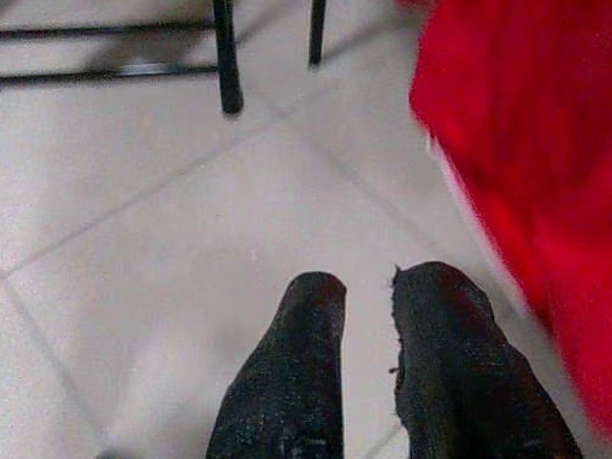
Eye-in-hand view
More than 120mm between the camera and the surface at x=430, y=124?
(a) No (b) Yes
(b)
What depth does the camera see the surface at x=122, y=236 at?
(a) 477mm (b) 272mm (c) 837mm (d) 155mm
(c)
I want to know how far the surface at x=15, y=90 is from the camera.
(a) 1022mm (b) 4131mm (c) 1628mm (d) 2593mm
(a)
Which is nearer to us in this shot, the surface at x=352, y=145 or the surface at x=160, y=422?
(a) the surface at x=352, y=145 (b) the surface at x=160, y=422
(b)
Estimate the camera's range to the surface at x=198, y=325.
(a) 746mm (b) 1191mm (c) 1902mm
(a)
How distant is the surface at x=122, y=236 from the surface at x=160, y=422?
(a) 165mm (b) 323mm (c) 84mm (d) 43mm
(b)
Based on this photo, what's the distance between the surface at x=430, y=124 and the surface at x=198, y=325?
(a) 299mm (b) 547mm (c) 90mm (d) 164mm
(b)
